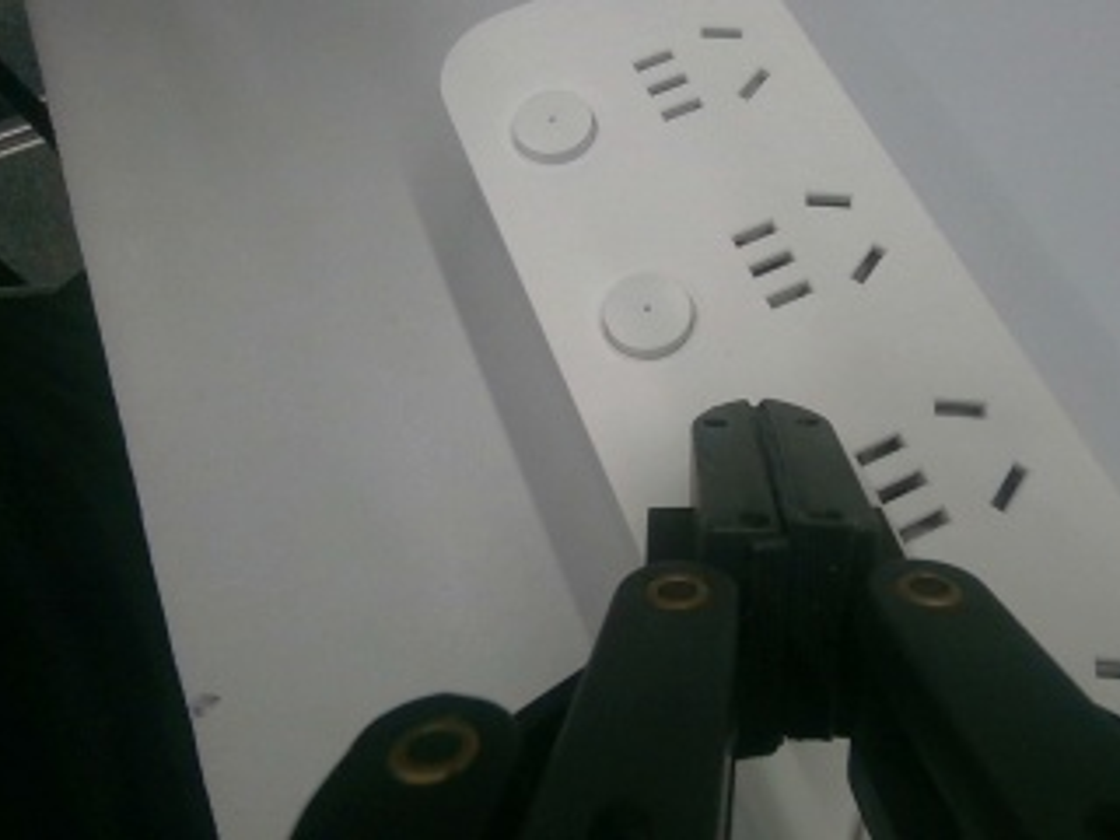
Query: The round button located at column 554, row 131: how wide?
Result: 1.5 cm.
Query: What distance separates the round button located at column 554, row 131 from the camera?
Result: 13.5 cm.
